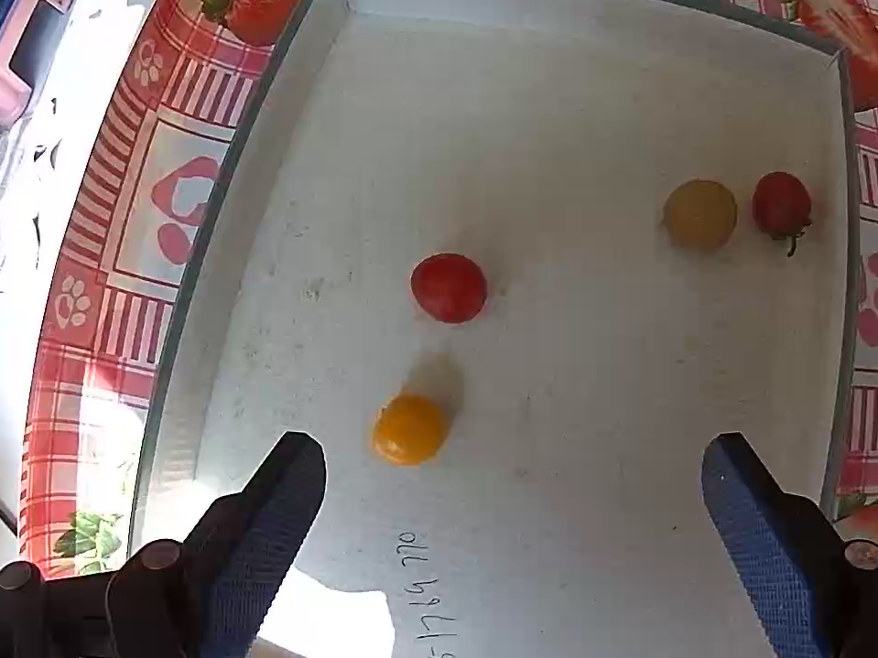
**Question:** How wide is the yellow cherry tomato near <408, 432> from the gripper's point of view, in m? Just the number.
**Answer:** 0.020

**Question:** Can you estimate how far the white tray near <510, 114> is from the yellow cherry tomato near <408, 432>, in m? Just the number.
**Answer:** 0.119

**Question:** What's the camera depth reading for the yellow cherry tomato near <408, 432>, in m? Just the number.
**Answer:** 0.158

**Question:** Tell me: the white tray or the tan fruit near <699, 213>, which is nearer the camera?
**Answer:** tan fruit

